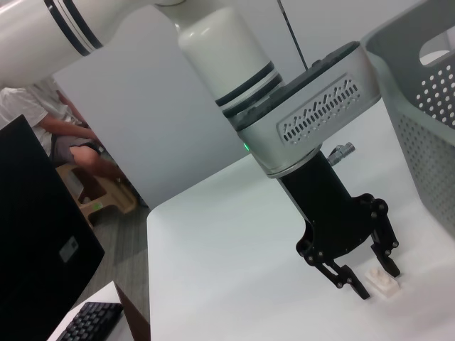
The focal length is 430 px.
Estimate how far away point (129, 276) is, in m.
2.10
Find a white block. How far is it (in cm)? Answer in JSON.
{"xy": [378, 277], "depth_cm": 42.3}
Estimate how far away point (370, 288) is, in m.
0.42
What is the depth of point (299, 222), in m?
0.55
